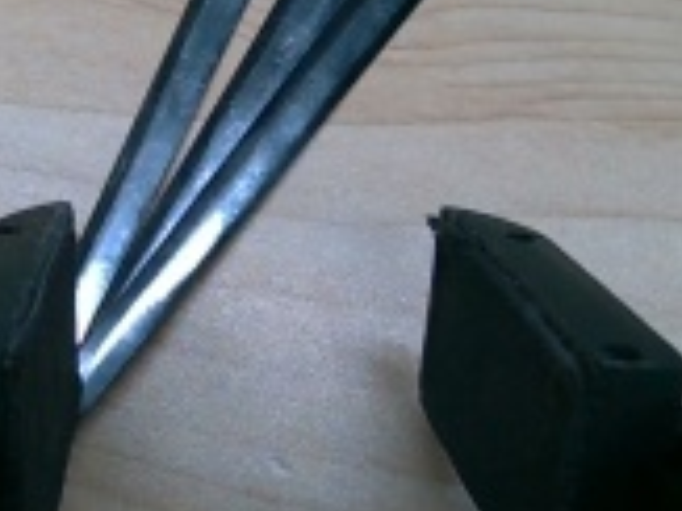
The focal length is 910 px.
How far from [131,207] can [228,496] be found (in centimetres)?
4.1

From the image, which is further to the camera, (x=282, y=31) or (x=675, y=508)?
(x=282, y=31)

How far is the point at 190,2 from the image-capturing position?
139 millimetres

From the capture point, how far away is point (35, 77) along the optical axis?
0.13 meters

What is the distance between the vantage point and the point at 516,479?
82 millimetres

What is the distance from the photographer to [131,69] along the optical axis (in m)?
0.13

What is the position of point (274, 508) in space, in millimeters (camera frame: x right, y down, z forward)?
(-8, 30, 107)

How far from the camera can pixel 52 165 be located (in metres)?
0.12

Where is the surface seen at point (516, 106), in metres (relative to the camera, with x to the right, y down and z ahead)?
(0.024, -0.021, 0.137)

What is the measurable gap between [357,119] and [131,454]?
58 mm

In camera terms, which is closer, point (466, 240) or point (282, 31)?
point (466, 240)

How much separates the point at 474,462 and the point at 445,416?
1.7 centimetres

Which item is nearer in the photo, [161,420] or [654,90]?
[161,420]

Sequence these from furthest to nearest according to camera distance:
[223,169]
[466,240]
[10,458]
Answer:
[223,169], [466,240], [10,458]

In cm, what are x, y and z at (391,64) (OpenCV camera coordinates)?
(0.7, -2.8, 13.8)

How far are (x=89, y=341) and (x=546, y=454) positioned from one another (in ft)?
0.20

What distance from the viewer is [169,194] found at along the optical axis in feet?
0.41

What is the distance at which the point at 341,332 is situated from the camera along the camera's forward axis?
11.9 cm

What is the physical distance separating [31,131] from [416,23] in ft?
0.20

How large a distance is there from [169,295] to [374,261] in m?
0.03

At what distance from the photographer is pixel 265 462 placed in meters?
0.11

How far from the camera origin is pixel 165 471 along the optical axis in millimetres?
108

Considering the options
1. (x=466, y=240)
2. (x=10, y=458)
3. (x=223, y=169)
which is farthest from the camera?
(x=223, y=169)
